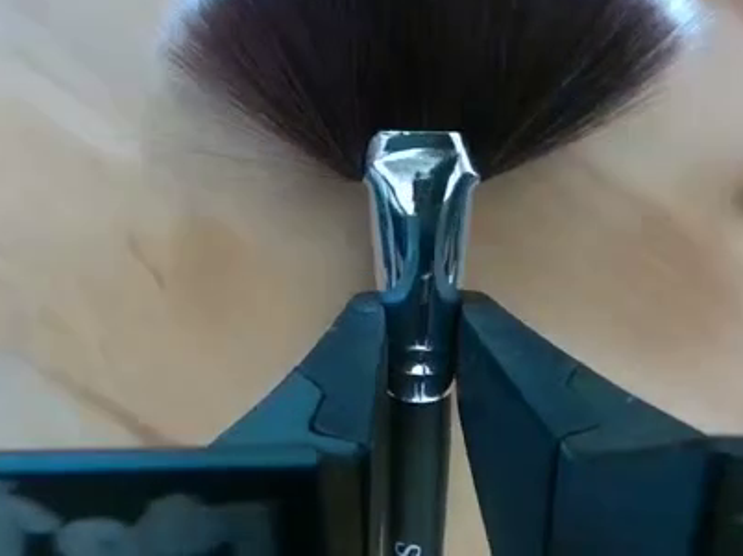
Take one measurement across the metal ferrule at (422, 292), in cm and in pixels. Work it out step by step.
True size ~ 4.1 cm
Opposite edges: (422, 132), (422, 401)
Apparent size = 401 - 132 = 269 px
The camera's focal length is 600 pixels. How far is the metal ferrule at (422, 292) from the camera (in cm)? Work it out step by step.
Distance = focal length * true size / apparent size = 600 * 4.1 / 269 = 9.1 cm
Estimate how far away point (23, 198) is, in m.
0.10
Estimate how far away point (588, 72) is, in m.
0.09
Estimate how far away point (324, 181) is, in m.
0.10
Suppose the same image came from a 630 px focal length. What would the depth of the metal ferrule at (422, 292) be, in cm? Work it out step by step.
Distance = focal length * true size / apparent size = 630 * 4.1 / 269 = 9.6 cm
